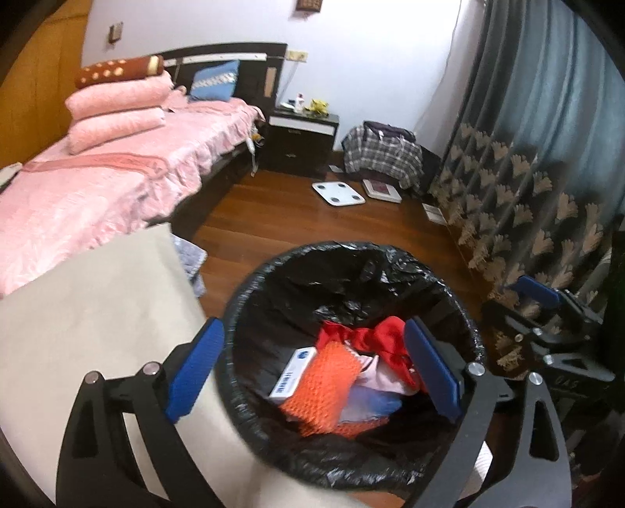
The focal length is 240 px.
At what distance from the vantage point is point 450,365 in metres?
0.07

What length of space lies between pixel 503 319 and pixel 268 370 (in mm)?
268

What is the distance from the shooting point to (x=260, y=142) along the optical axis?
156.7 cm

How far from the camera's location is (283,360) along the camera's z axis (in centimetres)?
31.9

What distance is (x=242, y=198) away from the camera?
1.40m

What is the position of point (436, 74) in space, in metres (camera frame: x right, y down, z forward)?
(1.015, -1.517, 1.369)

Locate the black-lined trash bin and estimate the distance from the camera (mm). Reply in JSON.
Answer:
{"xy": [273, 281], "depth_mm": 316}

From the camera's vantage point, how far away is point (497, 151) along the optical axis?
3.388 ft

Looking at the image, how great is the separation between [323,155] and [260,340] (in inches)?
62.47

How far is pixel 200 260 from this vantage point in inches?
19.00

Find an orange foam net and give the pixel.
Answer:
(331, 374)

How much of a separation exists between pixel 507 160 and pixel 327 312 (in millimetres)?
1333

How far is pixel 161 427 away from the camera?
1.79 inches

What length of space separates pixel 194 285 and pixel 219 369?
371 millimetres

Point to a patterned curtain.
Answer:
(526, 176)

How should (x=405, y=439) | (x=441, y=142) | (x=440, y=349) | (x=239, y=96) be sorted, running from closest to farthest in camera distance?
(x=440, y=349), (x=405, y=439), (x=239, y=96), (x=441, y=142)

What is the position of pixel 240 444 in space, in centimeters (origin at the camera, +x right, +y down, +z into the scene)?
(-6.7, 16.9, 16.1)

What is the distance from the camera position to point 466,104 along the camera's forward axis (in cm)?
127.2

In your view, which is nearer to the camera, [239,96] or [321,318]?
[321,318]

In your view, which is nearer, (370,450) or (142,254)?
(370,450)
